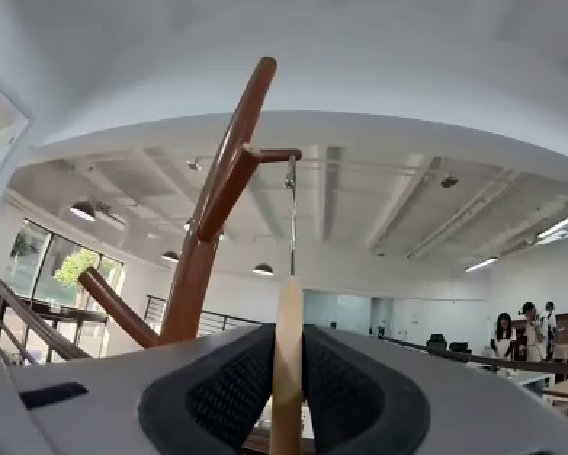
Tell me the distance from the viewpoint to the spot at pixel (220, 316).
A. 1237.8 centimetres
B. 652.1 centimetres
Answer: B
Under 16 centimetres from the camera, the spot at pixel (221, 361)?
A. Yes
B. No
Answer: A
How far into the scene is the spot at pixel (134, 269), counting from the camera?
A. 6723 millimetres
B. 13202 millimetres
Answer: A
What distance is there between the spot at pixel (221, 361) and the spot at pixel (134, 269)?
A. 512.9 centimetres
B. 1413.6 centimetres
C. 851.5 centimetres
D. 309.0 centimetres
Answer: C
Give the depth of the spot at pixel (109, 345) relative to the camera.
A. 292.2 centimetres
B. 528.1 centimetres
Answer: B
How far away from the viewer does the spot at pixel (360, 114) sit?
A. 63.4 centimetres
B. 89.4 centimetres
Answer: B
